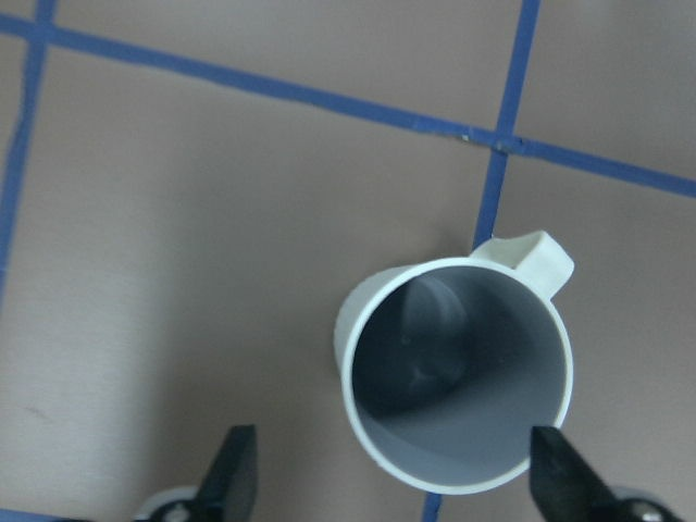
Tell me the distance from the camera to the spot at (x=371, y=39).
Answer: I'd estimate 10.6 inches.
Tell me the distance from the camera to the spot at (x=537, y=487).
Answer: I'd estimate 5.5 inches.
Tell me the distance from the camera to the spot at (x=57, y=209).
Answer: I'd estimate 9.9 inches.
